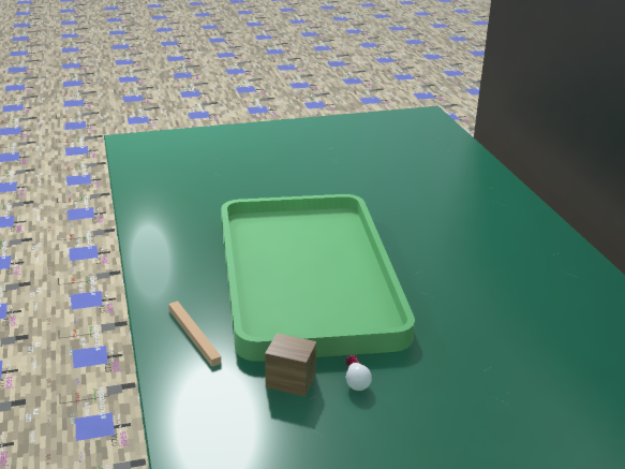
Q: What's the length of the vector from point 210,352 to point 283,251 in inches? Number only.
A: 9.4
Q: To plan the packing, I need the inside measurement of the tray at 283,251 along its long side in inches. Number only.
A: 12.9
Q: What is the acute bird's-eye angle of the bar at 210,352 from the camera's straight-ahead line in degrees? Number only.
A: 32
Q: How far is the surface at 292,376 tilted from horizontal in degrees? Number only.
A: 90
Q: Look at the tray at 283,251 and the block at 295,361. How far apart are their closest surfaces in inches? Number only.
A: 0.4
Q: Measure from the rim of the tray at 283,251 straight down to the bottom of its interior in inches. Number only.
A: 0.8
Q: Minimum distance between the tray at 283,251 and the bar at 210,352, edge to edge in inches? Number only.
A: 0.9
